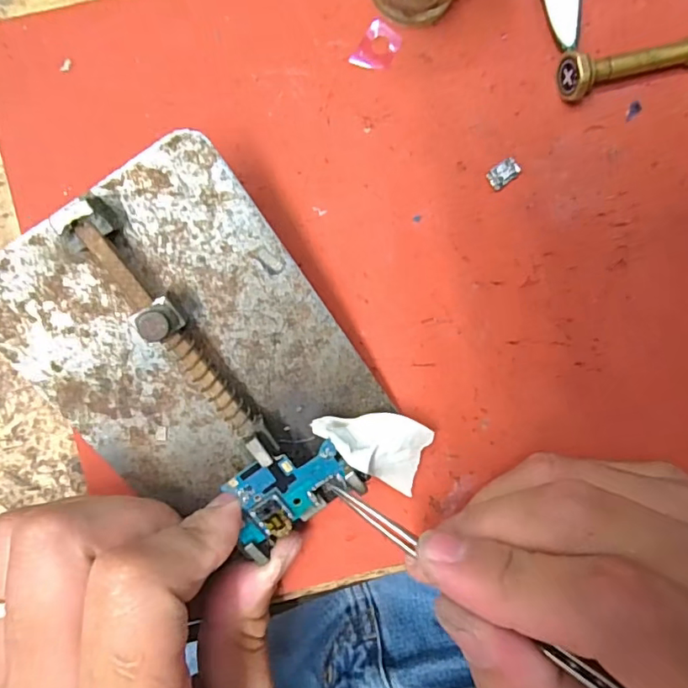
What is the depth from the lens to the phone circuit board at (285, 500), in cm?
16.2
